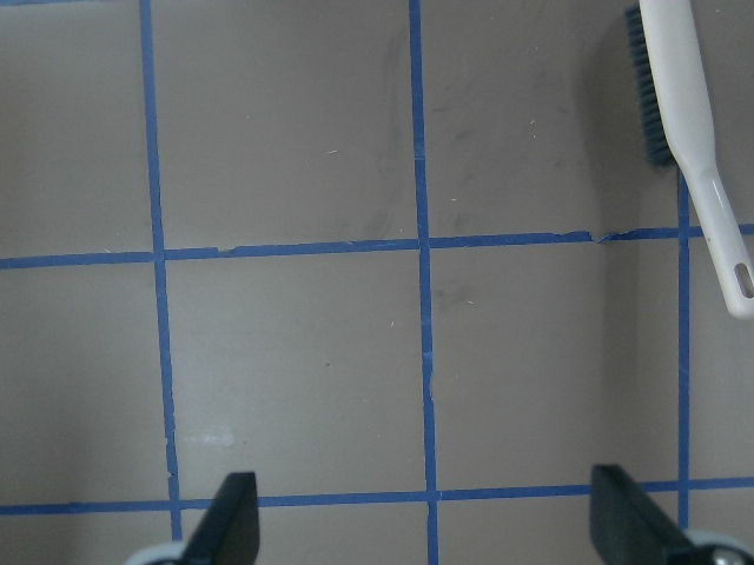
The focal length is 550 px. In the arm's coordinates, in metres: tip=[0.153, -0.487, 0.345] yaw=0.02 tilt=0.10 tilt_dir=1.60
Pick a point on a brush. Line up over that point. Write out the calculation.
Brush: at (690, 128)
Going straight down, the gripper lands at: (397, 346)
Error right in the picture ≈ 0.241 m
Error up in the picture ≈ 0.176 m
Picture right, in the arm's axes = (cos(yaw), sin(yaw)) = (cos(0.02), sin(0.02)) = (1.000, 0.020)
Picture up, in the arm's axes = (-sin(yaw), cos(yaw)) = (-0.020, 1.000)
Move = error right * picture right + error up * picture up = 0.241 * (1.000, 0.020) + 0.176 * (-0.020, 1.000) = (0.237, 0.181) m
Goal = tip + move = (0.153, -0.487) + (0.237, 0.181) = (0.390, -0.306) m
Length of the move = sqrt(0.237^2 + 0.181^2) = 0.298 m
Lined up before moving (within 0.02 m)? 0.298 >= 0.02, so no
